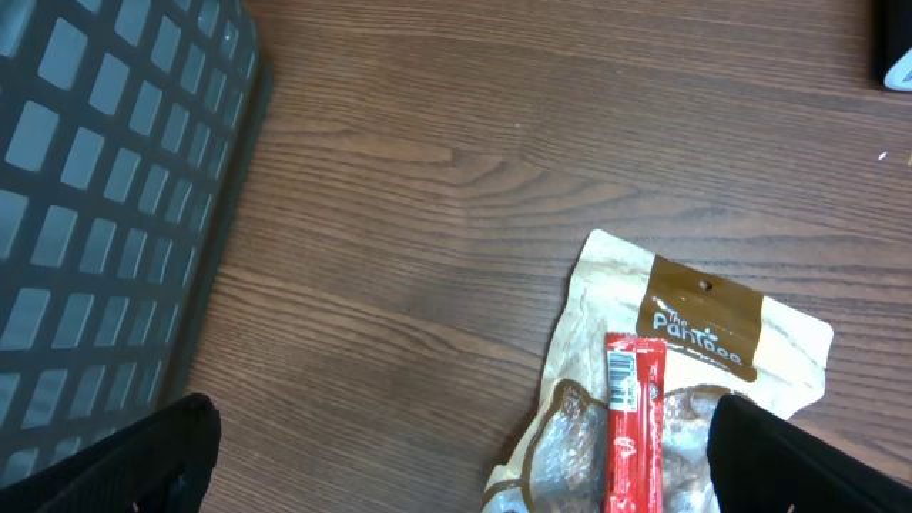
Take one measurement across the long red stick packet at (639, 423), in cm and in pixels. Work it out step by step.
Actual span ≈ 2.8 cm
Edge pixels: (609, 423), (661, 424)
Span in pixels = √((661 − 609)² + (424 − 423)²) = 52 px
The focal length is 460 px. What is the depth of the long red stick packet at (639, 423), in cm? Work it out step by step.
Distance = focal length × actual span / span in pixels = 460 × 2.8 / 52 = 24.8 cm
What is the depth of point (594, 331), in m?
0.277
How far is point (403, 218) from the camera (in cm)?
33.2
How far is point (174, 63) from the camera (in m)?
0.248
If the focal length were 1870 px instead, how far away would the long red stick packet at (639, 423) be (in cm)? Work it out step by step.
Distance = focal length × actual span / span in pixels = 1870 × 2.8 / 52 = 100.7 cm
